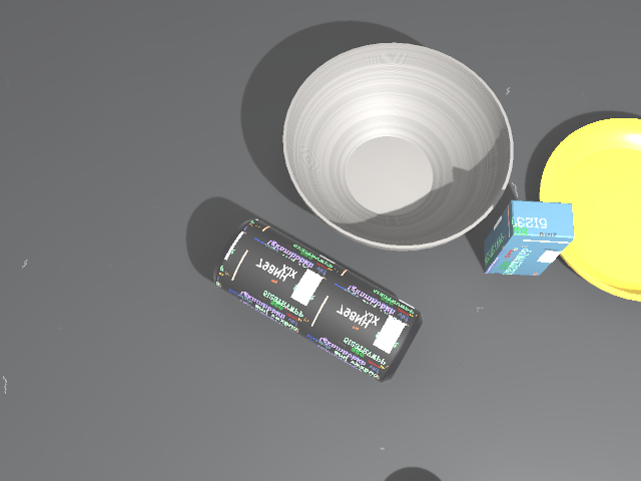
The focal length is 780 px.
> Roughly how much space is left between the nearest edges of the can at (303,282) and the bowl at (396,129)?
0.018 meters
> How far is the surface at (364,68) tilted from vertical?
30°
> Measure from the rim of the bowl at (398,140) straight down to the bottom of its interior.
0.054 meters
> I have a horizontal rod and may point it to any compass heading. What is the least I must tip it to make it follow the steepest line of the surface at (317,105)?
54°
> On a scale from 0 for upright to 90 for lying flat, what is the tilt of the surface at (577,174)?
90°
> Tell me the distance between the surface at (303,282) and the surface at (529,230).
0.144 meters
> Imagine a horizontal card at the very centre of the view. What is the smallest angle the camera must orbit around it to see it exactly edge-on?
69°
